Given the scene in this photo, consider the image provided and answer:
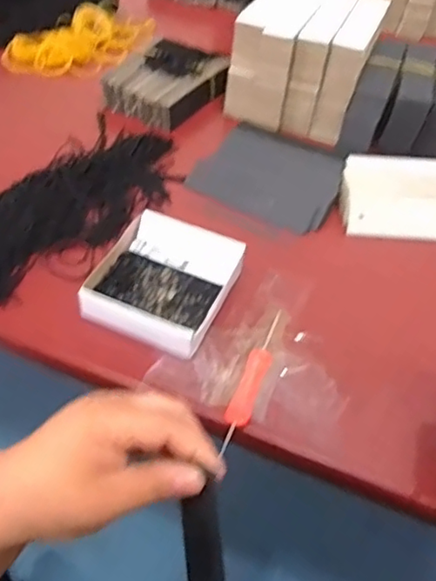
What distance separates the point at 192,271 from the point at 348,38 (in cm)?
29.3

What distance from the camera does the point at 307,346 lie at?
0.466m

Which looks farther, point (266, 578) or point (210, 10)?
point (266, 578)

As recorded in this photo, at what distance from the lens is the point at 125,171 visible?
0.577 meters

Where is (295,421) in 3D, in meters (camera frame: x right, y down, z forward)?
(0.053, 0.090, 0.425)

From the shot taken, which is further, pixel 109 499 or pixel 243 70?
pixel 243 70

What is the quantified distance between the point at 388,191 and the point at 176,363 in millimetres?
261

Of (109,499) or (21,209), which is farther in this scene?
(21,209)

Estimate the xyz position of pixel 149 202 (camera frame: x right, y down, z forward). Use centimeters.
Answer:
(-6.5, -8.4, 56.5)

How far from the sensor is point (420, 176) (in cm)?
57.3

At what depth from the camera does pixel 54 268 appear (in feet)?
1.638

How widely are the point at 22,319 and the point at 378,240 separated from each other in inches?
12.51

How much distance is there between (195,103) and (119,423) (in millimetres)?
455

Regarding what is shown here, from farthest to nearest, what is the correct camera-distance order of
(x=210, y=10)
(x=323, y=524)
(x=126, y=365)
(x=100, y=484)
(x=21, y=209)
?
(x=323, y=524)
(x=210, y=10)
(x=21, y=209)
(x=126, y=365)
(x=100, y=484)

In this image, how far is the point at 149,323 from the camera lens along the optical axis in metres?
0.452

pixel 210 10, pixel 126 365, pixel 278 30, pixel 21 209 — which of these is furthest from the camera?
pixel 210 10

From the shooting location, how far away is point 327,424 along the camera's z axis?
426 mm

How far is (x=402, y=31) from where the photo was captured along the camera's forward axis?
0.841 m

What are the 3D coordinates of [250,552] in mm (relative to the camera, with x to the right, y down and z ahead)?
(51, 428, 1011)

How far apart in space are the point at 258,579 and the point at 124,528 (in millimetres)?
233

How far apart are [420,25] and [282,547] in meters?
0.810

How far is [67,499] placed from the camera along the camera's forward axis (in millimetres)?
329

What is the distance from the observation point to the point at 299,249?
54.6 centimetres
